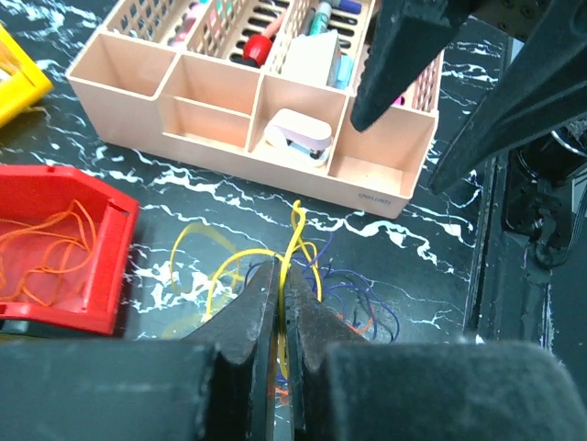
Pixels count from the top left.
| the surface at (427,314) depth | 367 millimeters |
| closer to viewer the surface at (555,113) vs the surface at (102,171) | the surface at (555,113) |
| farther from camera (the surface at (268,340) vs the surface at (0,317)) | the surface at (0,317) |
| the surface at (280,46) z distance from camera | 410 millimeters |
